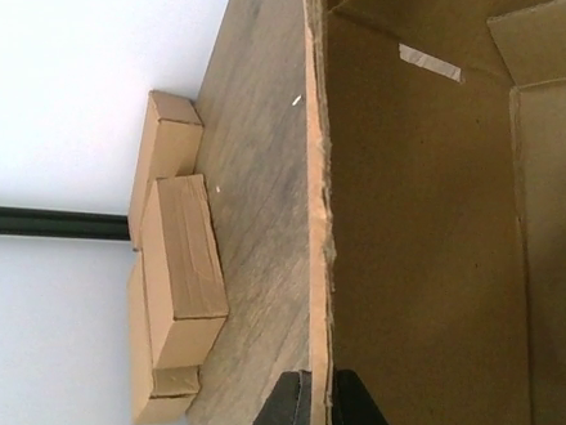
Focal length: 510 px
sensor-to-pixel column 160, row 222 distance:
53 centimeters.
distance from camera to pixel column 378, row 326:
14 centimeters.
camera depth of pixel column 144, row 345:
55 centimeters.
farther from lens, pixel column 73, row 302 or pixel column 432, row 183:
Pixel column 73, row 302.
pixel column 383, row 273 camera distance:
14 centimeters.
pixel column 490, row 408 depth from viewpoint:
16 centimeters.
